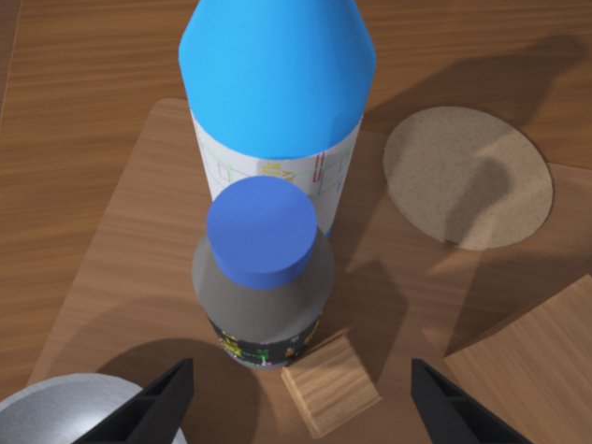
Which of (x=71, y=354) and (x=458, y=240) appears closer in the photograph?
(x=71, y=354)

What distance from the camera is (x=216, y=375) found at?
19.2 cm

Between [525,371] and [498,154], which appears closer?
[525,371]

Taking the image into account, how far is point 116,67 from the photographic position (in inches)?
11.06

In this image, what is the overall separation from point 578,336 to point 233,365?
0.143 metres

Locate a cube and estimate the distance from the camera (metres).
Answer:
(330, 385), 0.165 metres

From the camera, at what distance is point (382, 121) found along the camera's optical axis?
0.271 meters

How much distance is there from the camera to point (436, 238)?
23.1 centimetres

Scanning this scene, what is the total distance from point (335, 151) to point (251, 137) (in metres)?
0.031

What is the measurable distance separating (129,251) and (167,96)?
0.111 meters

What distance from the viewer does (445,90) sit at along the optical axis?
287mm

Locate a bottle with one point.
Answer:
(263, 271)

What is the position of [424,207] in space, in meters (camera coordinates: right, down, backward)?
(0.072, -0.008, -0.235)

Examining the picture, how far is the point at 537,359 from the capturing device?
0.498 feet

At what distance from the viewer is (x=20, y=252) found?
0.217 meters

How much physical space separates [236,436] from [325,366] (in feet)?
0.174

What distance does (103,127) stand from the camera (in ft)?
0.843

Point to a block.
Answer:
(540, 367)

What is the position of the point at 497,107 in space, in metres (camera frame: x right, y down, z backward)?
(0.137, -0.078, -0.282)

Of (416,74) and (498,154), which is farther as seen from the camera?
(416,74)

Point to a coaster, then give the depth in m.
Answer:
[467, 179], 0.246 m
